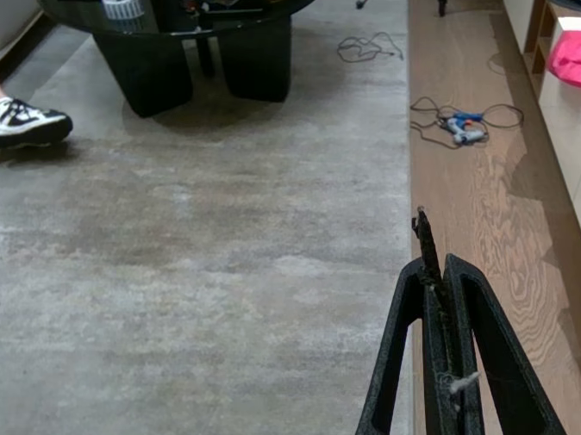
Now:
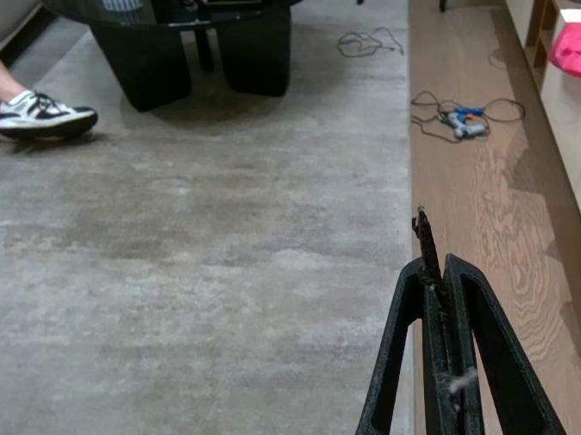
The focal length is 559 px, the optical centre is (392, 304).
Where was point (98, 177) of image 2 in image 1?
[101, 184]
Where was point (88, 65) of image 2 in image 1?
[90, 70]
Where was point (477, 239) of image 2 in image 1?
[475, 246]
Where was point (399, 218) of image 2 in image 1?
[399, 224]
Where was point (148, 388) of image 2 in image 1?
[151, 394]
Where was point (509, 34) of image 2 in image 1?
[507, 39]
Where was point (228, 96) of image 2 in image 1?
[228, 102]
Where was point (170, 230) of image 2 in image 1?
[172, 236]
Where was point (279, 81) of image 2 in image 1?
[280, 87]
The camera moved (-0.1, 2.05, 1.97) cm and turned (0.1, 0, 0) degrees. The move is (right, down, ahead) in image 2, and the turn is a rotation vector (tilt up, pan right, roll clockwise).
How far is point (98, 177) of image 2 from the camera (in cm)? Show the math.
Match in image 1: (101, 184)
Lens distortion: small
Without the rotation = (101, 184) rotated by (-0.1, 0, 0) degrees = (101, 185)
Parallax in y = 185 - 177 = 8 px, too small to triangulate
Depth by eye: about 175.5 cm
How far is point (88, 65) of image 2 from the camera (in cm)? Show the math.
Match in image 1: (90, 70)
Lens distortion: small
Without the rotation = (90, 70) rotated by (-0.1, 0, 0) degrees = (90, 71)
Parallax in y = 71 - 65 = 6 px, too small to triangulate
Depth by eye: about 224.0 cm
